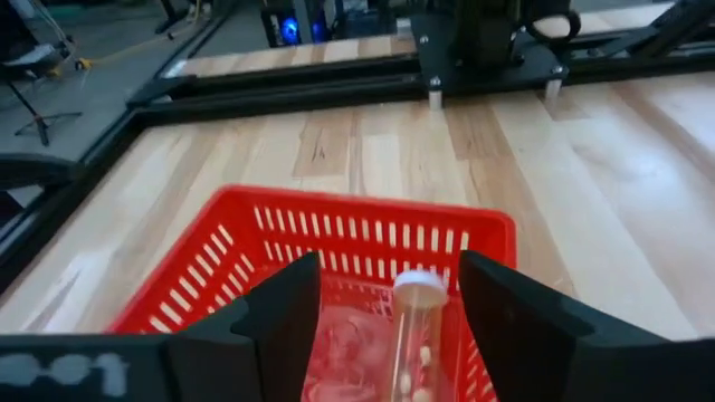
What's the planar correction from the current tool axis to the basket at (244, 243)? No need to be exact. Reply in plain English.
Shift 0.08 metres to the left and 0.04 metres down.

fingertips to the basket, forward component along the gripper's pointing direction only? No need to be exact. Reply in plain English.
Something like 0.09 metres.

